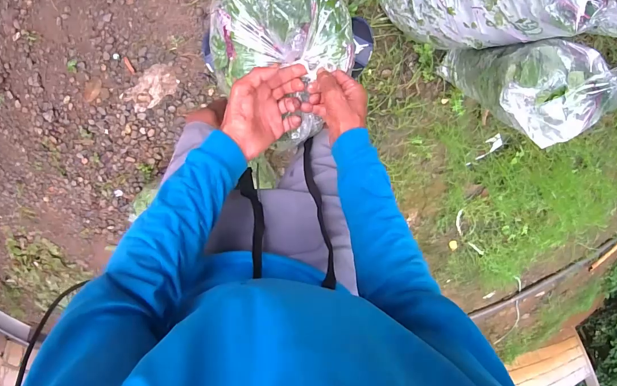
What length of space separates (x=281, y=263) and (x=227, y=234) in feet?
0.309

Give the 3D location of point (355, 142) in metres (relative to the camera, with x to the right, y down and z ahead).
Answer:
(0.060, -0.064, 0.439)

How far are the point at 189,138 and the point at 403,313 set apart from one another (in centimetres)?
44.5

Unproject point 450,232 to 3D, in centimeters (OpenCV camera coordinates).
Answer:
(76.3, 21.6, 176.0)

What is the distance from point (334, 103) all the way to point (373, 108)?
754 mm

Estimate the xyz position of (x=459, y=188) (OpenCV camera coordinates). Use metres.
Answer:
(0.697, -0.019, 1.511)

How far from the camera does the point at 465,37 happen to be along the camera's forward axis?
0.725 meters

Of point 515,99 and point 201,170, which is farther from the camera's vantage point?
point 515,99

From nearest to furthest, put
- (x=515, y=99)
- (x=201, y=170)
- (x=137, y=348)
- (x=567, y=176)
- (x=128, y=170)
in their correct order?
1. (x=137, y=348)
2. (x=201, y=170)
3. (x=515, y=99)
4. (x=128, y=170)
5. (x=567, y=176)

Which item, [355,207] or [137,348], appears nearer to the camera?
[137,348]

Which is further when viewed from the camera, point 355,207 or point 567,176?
point 567,176

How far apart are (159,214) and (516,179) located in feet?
5.100

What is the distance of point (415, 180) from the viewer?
4.843ft

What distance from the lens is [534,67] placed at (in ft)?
1.842

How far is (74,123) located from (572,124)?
1479 millimetres

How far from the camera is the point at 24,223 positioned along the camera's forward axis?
4.102 feet

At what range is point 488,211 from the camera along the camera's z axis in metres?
1.694

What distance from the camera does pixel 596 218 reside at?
165.9 cm

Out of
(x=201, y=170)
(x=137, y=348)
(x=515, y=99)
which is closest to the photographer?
(x=137, y=348)

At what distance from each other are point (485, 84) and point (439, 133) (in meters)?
0.491

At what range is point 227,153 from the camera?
424 millimetres

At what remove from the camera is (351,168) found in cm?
43.9

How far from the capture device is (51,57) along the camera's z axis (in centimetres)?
85.0
